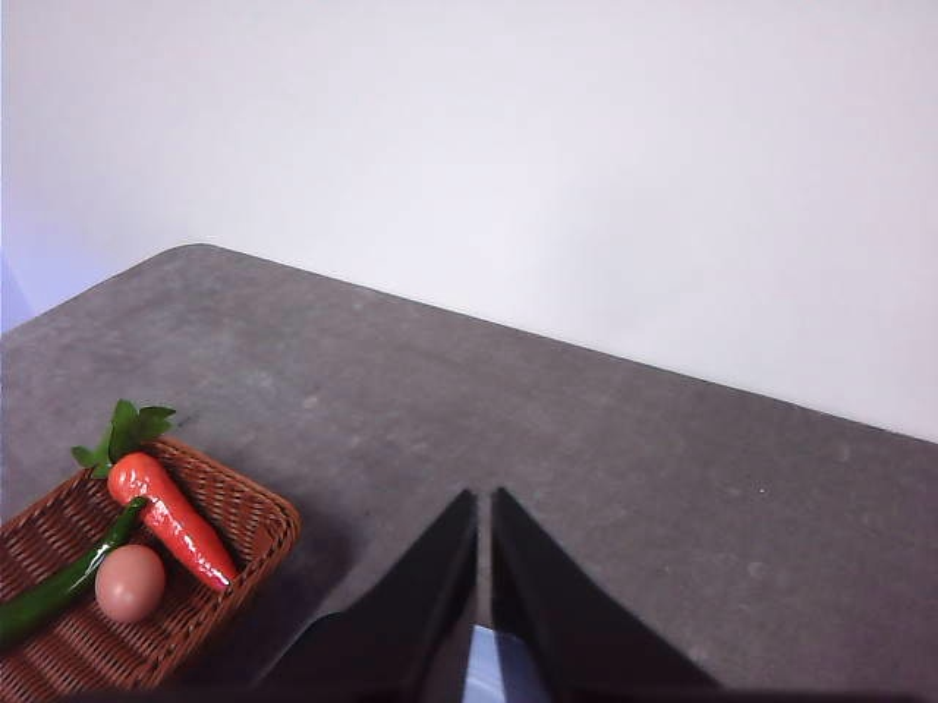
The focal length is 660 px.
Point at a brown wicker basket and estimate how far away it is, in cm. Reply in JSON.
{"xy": [263, 551], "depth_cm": 45.3}
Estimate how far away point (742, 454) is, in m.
0.572
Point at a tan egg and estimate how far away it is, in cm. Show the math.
Pixel: (128, 580)
Edges: (130, 545), (130, 623)
Size in the image = 623 − 545 = 78 px
Actual size ≈ 5.0 cm
Distance from the camera = focal length × actual size / size in the image = 660 × 5.0 / 78 = 42.3 cm
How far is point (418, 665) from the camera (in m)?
0.069
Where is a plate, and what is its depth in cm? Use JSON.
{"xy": [484, 677], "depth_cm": 41.1}
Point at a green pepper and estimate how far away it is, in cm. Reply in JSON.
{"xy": [60, 583], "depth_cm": 44.4}
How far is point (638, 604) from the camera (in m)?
0.465
